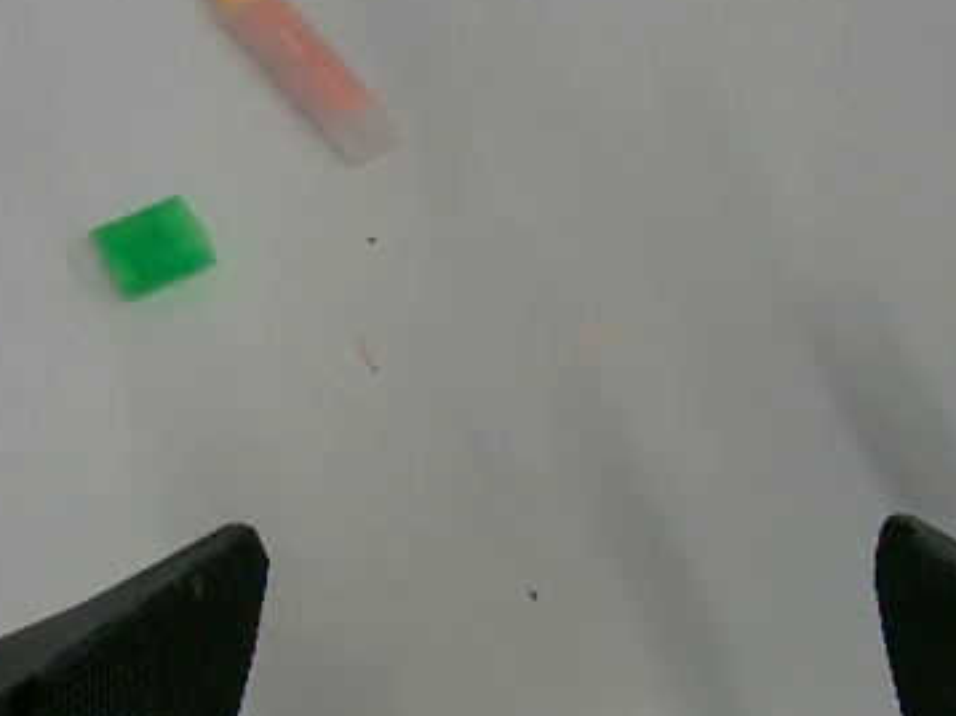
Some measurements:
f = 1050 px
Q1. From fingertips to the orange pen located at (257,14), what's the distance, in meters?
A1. 0.315 meters

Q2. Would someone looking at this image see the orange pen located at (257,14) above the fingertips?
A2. yes

